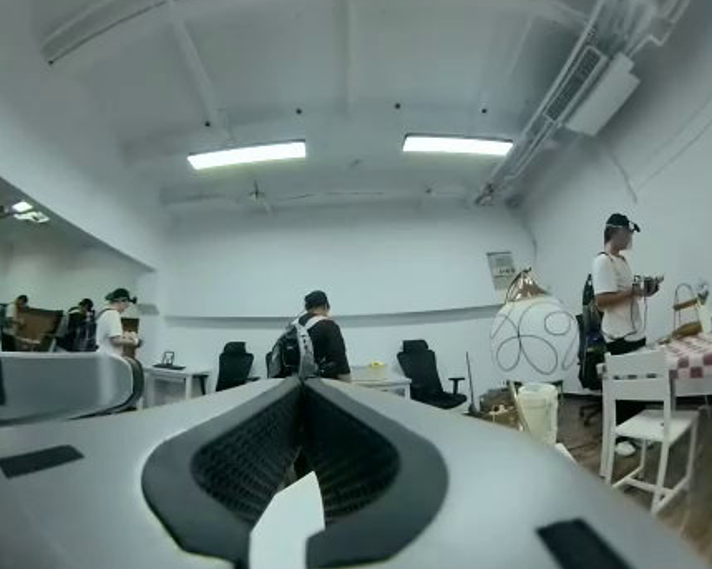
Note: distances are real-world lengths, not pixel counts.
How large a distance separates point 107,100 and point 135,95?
371 millimetres

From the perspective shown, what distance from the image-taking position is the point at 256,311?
117.69 inches

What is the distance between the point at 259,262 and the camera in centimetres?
311.1

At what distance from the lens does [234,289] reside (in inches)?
118.41

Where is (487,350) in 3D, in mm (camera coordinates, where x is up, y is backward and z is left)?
(-897, -3236, -1748)

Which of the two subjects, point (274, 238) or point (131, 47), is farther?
point (274, 238)

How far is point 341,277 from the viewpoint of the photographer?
3189 millimetres

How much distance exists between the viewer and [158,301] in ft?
8.920

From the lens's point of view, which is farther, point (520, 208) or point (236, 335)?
point (520, 208)

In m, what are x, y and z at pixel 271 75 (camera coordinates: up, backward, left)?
(1.896, -1.696, 0.701)

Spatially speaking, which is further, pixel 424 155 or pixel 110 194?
pixel 424 155

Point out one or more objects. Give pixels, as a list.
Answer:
- white chair [654, 427]

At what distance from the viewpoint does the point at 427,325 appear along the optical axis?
324.7 centimetres

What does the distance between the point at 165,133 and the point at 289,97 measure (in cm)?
151.1

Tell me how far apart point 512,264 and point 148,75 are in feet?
16.173

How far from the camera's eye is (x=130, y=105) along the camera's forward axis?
4.852 feet

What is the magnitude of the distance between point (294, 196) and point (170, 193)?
1.855 m

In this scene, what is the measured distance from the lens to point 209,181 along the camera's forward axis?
9.070ft
